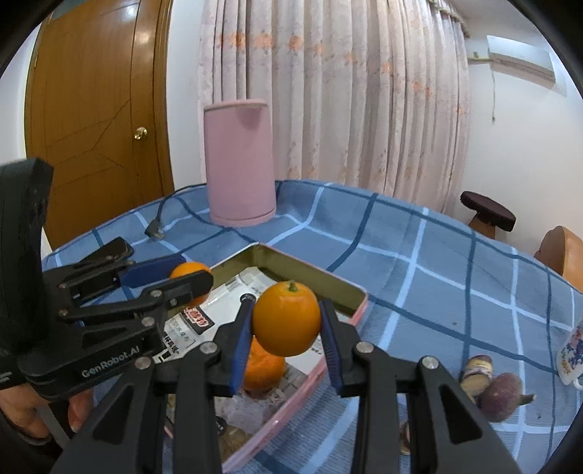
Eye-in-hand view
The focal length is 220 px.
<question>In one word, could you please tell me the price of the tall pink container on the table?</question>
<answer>Unknown</answer>
<question>Distance from the spot at (261, 162) to the tray at (310, 268)? Roughly is fine.</question>
<answer>23cm</answer>
<question>the tray at (310, 268) further than 40cm from cam</question>
<answer>no</answer>
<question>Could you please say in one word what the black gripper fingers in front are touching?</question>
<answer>Orange</answer>
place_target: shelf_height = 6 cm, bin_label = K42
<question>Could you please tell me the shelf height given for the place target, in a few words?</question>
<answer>6 cm</answer>
<question>Measure the straight-line distance from the spot at (323, 268) to the spot at (407, 158). Roughly is fine.</question>
<answer>153cm</answer>
<question>The spot at (311, 133) or the spot at (323, 268), which one's closer?</question>
<answer>the spot at (323, 268)</answer>
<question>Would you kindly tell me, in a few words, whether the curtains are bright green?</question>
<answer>No, they are pale.</answer>
